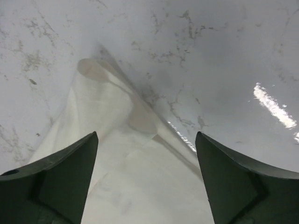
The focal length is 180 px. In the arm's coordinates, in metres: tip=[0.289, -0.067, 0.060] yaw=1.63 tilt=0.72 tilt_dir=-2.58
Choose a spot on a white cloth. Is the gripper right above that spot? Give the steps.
White cloth: at (117, 182)
Spot straight below the gripper: (164, 121)
Error right in the image: about -0.064 m
Error up in the image: about -0.092 m
Image right, in the arm's axes = (cos(yaw), sin(yaw)) = (cos(1.63), sin(1.63)) = (-0.059, 0.998)
Image up, in the arm's axes = (-sin(yaw), cos(yaw)) = (-0.998, -0.059)
Move = error right * image right + error up * image up = -0.064 * (-0.059, 0.998) + (-0.092) * (-0.998, -0.059) = (0.096, -0.058) m
Target = tip + move = (0.289, -0.067) + (0.096, -0.058) = (0.385, -0.125) m
Length of the move = sqrt(0.096^2 + (-0.058)^2) = 0.112 m
Lined up (within 0.02 m)? 0.112 >= 0.02, so no
